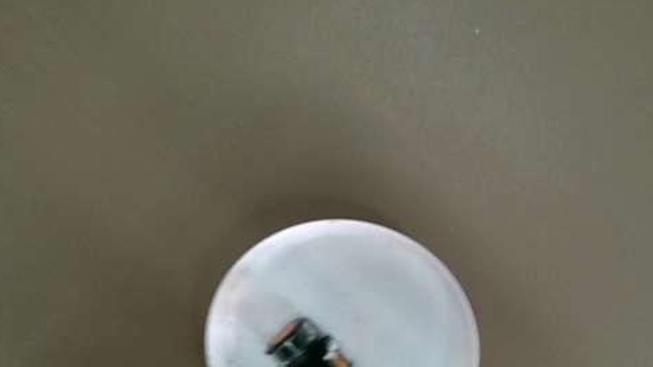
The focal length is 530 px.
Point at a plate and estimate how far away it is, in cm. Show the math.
Position in the image: (396, 311)
Opposite edges: (205, 347), (477, 347)
Size in pixels = 477 - 205 = 272 px
True size ≈ 18.7 cm
Depth = focal length × true size / size in pixels = 530 × 18.7 / 272 = 36.4 cm
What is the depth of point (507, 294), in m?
0.360
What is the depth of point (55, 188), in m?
0.368
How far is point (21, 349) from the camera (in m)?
0.395
